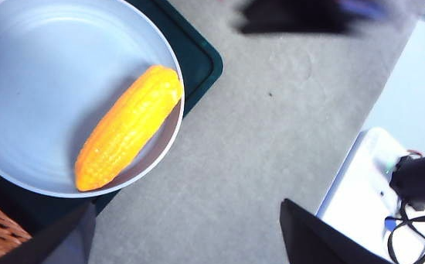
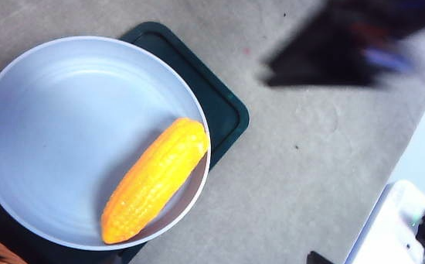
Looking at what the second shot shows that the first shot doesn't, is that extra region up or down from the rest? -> up
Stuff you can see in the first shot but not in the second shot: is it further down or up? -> down
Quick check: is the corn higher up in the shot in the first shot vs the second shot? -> yes
